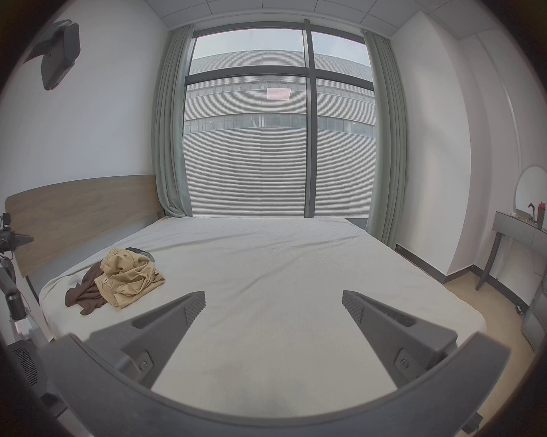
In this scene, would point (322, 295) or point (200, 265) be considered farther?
point (200, 265)

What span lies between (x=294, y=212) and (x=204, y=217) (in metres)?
1.015

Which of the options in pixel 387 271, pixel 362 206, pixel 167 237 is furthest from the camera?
pixel 362 206

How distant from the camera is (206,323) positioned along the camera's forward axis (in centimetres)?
34.8

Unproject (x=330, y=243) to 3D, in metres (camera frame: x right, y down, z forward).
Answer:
(0.353, 0.154, 0.869)

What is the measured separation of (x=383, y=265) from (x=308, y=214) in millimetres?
967

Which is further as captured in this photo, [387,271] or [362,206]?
[362,206]

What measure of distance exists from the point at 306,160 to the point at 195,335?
161.5cm

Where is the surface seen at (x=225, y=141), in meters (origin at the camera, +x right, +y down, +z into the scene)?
(-0.495, -0.802, 1.389)

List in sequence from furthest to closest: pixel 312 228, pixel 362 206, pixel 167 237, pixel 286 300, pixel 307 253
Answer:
pixel 362 206
pixel 312 228
pixel 167 237
pixel 307 253
pixel 286 300

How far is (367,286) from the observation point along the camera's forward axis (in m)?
0.478

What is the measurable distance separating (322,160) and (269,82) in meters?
1.059

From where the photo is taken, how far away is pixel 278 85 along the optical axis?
49.81 inches

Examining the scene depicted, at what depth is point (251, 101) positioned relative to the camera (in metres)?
1.297

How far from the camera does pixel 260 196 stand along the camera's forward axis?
61.68 inches

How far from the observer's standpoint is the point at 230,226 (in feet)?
3.892

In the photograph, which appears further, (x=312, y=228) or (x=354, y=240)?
(x=312, y=228)

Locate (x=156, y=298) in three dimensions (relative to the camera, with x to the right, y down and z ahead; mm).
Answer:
(-420, 286, 406)

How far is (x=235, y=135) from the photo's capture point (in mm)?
1382

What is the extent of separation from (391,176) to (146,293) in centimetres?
208.7

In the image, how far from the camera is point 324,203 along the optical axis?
1.495 m

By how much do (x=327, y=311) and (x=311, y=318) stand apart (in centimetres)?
5.9

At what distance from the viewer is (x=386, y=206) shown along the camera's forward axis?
135.4 centimetres
